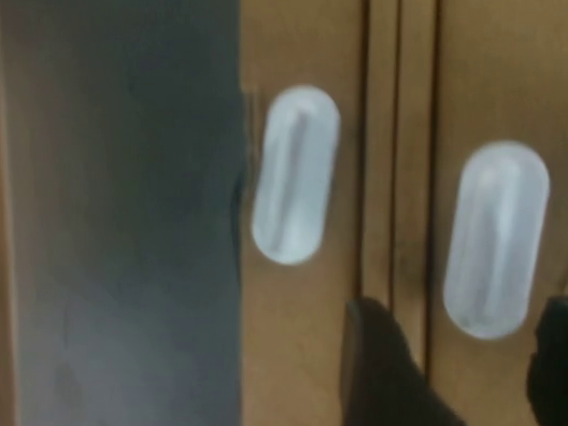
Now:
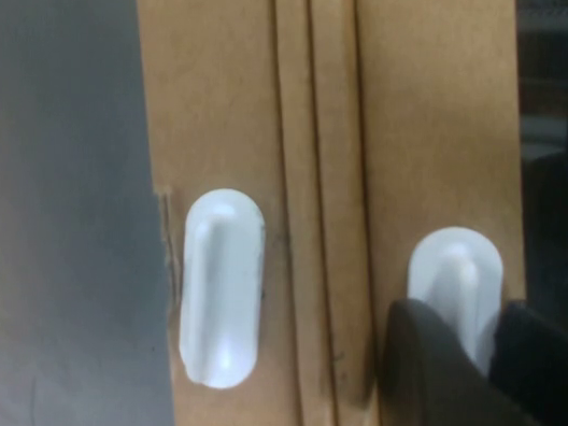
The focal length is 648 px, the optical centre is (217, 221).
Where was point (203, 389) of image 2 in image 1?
[271, 264]
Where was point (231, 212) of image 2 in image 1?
[312, 106]
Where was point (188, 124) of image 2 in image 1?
[277, 29]
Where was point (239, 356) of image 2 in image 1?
[306, 237]
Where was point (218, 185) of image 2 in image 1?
[302, 81]
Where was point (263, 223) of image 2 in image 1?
[339, 119]
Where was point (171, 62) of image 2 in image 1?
out of view
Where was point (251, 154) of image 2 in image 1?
[330, 57]
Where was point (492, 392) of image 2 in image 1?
on the gripper
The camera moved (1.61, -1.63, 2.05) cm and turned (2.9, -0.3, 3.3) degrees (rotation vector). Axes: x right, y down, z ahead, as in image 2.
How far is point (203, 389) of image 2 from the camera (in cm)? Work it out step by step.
Match in image 1: (271, 264)
Lens distortion: small
Without the rotation = (271, 264) rotated by (-2.9, 0.3, -3.3) degrees = (278, 294)
Parallax in y = 294 - 389 = -95 px
Pixels from centre = 294 - 221 = 73 px
Depth = (focal length · move down - pixels from centre · move ahead) / parallax = (648 · (-1.63) - 73 · 2.05) / (-95) = (-1056.24 - 149.65) / (-95) = -1205.89 / (-95) = 12.7 cm
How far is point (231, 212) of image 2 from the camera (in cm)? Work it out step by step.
Match in image 1: (312, 106)
Lens distortion: small
Without the rotation = (312, 106) rotated by (-2.9, 0.3, -3.3) degrees = (309, 134)
Parallax in x = 309 - 231 = 78 px
Pixels from centre = 309 - 217 = 92 px
Depth = (focal length · move right - pixels from centre · move ahead) / parallax = (648 · 1.61 - 92 · 2.05) / 78 = (1043.28 - 188.6) / 78 = 854.68 / 78 = 11.0 cm
